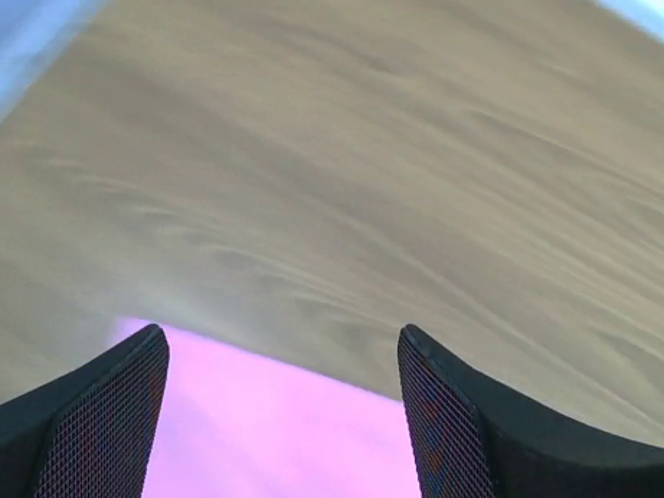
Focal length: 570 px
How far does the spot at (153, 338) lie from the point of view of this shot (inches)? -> 5.3 inches
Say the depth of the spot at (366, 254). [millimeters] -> 324 millimeters
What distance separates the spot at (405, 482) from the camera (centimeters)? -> 28.7 centimeters
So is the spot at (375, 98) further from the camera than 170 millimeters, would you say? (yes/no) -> Yes
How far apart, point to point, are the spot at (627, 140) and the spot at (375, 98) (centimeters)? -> 17.7 centimeters
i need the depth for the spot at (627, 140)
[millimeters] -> 391 millimeters
